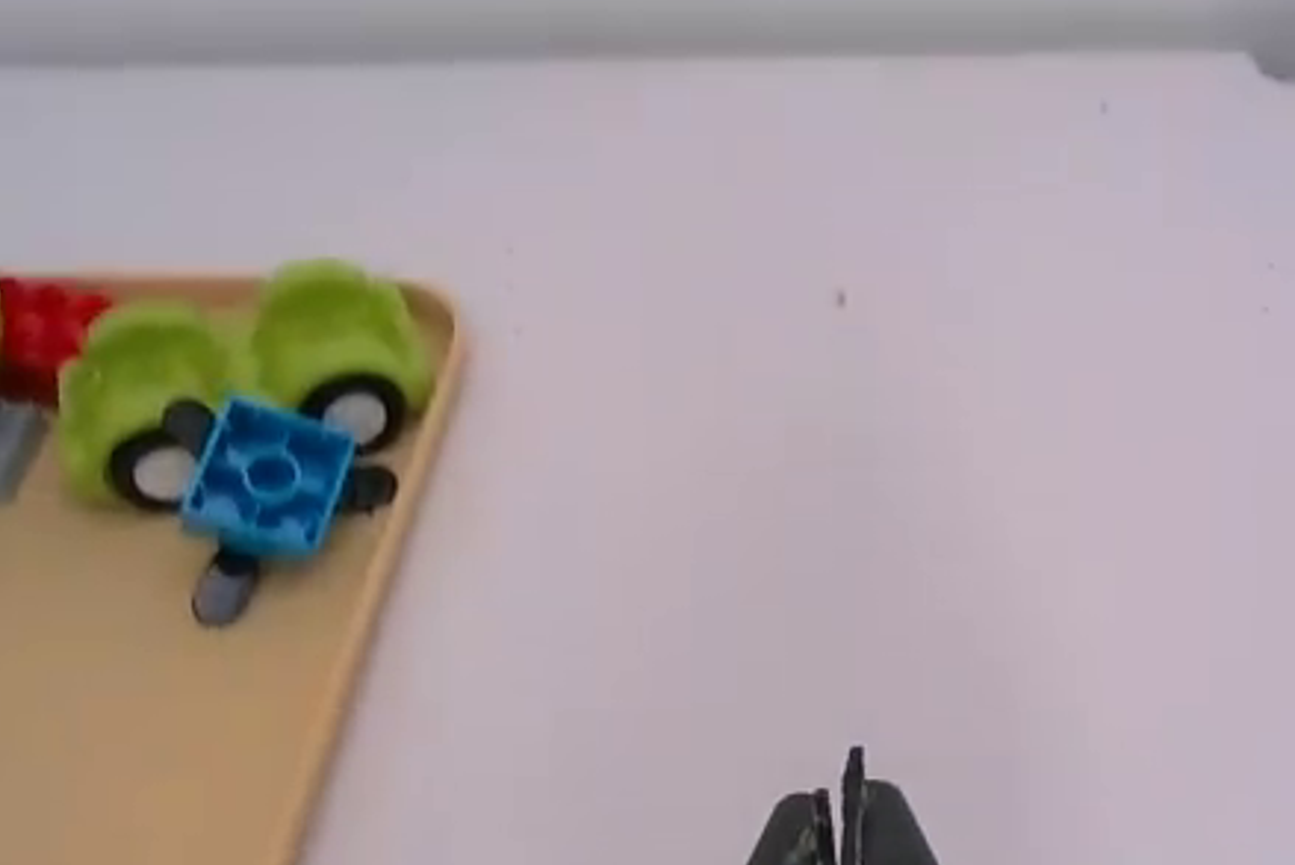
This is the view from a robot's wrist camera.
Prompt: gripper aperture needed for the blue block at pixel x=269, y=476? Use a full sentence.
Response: From the image, the width of the blue block at pixel x=269, y=476 is estimated at 3.3 cm.

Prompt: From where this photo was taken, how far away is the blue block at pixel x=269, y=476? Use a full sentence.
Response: The distance between the camera and the blue block at pixel x=269, y=476 comes out to 28.4 cm.

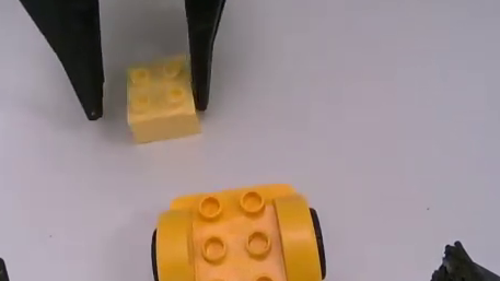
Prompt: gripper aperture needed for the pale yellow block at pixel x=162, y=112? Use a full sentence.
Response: From the image, the width of the pale yellow block at pixel x=162, y=112 is estimated at 3.0 cm.

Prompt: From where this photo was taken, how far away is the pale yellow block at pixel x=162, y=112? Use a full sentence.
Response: The distance between the camera and the pale yellow block at pixel x=162, y=112 comes out to 19.9 cm.

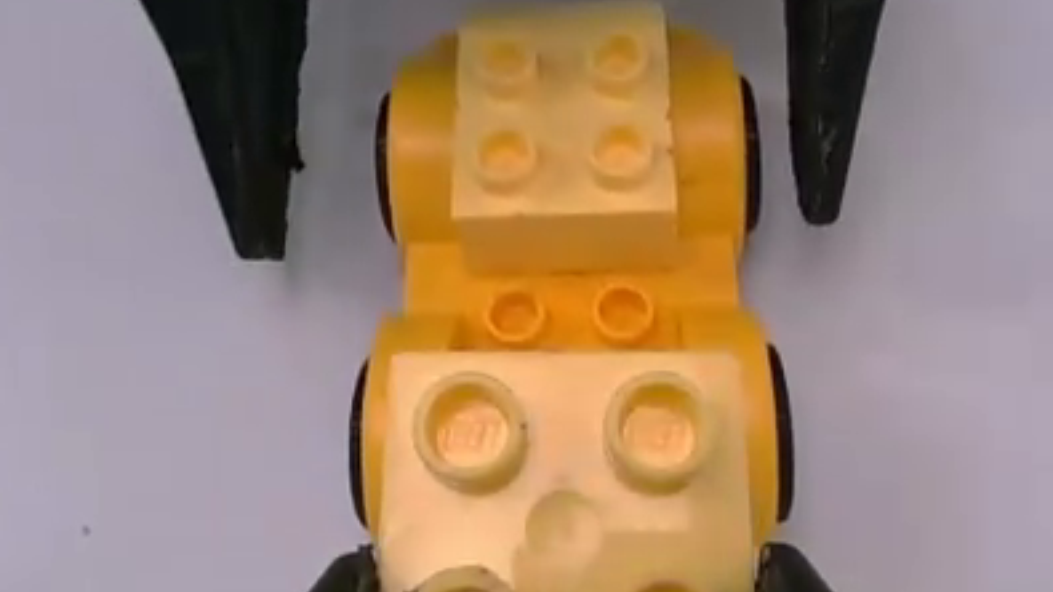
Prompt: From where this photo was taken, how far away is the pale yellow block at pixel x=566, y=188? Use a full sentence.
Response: The distance between the camera and the pale yellow block at pixel x=566, y=188 comes out to 14.7 cm.

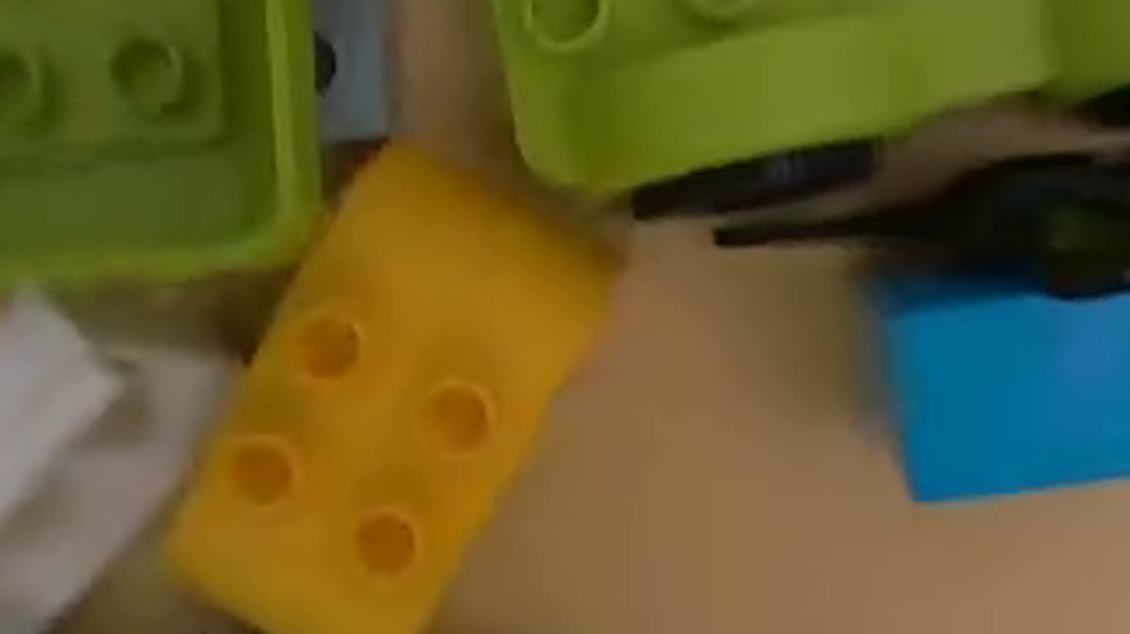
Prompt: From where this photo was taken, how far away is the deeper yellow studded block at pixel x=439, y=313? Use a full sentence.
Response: The distance between the camera and the deeper yellow studded block at pixel x=439, y=313 comes out to 15.3 cm.

